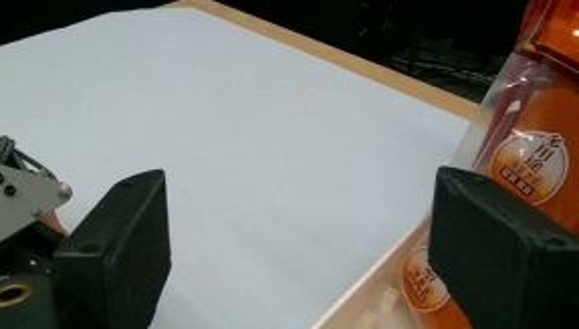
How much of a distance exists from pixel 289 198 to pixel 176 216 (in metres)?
0.094

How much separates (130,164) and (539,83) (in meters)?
0.319

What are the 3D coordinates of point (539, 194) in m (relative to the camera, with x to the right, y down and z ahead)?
(0.112, 0.014, 0.204)

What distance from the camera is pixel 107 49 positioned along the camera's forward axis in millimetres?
570

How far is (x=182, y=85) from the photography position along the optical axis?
50.6cm

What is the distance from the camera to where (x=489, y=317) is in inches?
3.14

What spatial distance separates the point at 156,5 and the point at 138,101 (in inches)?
43.42

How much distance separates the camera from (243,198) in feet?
1.199

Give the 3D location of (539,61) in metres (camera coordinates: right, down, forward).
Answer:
(0.122, -0.050, 0.221)

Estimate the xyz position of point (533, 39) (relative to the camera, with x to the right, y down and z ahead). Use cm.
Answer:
(12.4, -6.4, 23.1)

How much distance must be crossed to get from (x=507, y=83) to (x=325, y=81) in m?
0.306

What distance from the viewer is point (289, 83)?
521 mm

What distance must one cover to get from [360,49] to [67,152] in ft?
5.508

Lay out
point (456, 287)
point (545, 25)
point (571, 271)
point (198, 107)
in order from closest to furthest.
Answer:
point (571, 271) < point (456, 287) < point (545, 25) < point (198, 107)

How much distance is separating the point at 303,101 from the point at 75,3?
1.036 metres

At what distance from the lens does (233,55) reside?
570 mm

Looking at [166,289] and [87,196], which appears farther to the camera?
[87,196]

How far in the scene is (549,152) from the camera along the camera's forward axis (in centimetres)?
20.4

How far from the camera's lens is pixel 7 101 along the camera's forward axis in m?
0.458

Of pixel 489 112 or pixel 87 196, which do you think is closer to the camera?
pixel 489 112

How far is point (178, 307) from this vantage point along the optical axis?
0.928 feet

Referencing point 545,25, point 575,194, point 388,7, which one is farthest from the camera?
point 388,7

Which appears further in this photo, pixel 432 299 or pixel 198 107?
pixel 198 107
